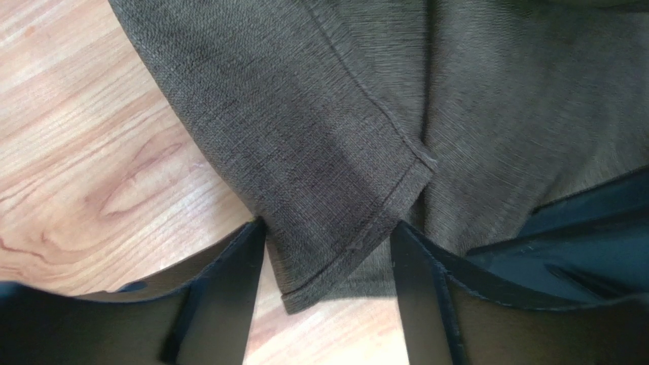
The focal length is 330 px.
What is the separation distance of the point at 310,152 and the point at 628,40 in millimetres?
160

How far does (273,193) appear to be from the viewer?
14.0 centimetres

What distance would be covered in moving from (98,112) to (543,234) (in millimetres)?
179

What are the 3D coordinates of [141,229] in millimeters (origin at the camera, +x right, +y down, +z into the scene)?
(-85, 20, 148)

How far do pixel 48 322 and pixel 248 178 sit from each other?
0.101m

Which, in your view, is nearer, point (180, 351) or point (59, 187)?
point (180, 351)

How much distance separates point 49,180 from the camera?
0.137 metres

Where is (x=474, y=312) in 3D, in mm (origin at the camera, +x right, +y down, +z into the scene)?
(29, 25, 65)

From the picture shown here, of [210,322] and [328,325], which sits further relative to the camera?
[328,325]

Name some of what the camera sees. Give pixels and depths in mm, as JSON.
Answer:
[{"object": "napkin", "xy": [457, 91], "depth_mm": 151}]

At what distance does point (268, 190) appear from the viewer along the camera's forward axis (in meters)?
0.140

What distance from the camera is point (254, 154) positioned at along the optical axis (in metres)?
0.137

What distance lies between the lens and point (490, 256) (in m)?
0.130

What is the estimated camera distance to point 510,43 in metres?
0.149

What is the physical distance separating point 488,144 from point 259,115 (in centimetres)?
10.9

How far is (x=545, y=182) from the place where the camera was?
166 millimetres

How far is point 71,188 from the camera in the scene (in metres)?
0.139
